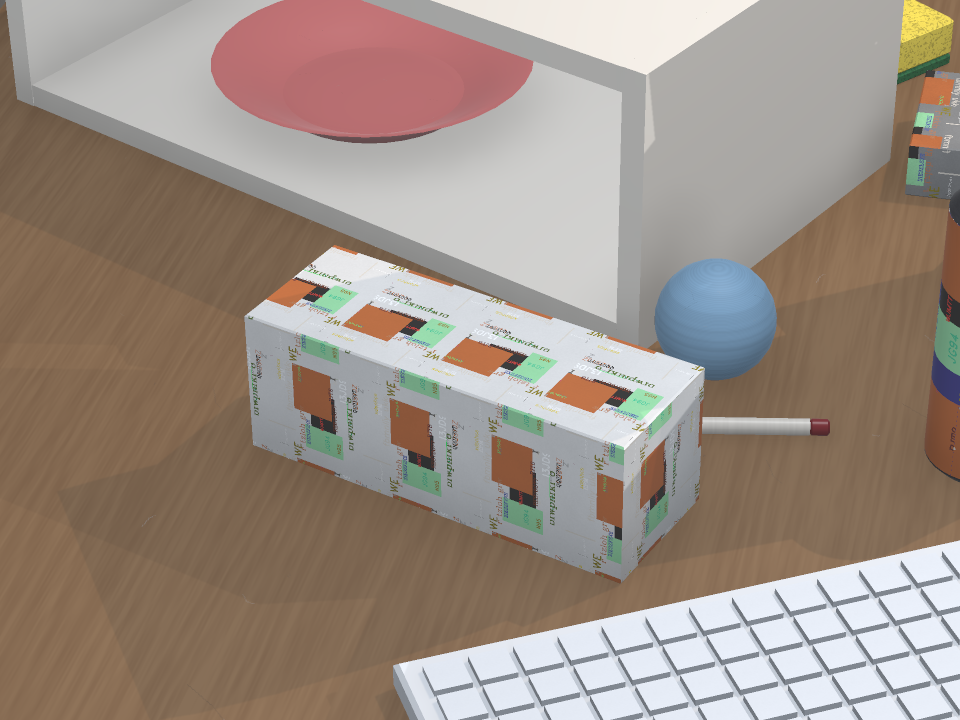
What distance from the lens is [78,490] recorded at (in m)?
1.202

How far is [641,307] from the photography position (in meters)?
1.273

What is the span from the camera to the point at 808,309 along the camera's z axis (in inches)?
51.93

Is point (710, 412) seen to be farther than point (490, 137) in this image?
No

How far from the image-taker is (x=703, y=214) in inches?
50.82

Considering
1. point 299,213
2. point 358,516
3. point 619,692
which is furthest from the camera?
point 299,213

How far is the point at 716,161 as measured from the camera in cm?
128.3

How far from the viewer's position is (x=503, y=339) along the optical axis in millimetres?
1171

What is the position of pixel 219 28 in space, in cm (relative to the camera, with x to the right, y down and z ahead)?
(-14.8, -18.9, 154.3)

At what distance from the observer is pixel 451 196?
1.386 m

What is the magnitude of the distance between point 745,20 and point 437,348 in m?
0.228

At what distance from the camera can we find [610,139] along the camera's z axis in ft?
4.702

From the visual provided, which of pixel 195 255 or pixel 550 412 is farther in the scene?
pixel 195 255

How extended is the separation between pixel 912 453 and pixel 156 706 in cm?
36.5

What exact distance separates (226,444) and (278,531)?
7.0cm

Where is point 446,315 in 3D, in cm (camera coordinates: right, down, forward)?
(-1.5, -2.0, 118.7)

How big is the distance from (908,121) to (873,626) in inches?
17.83
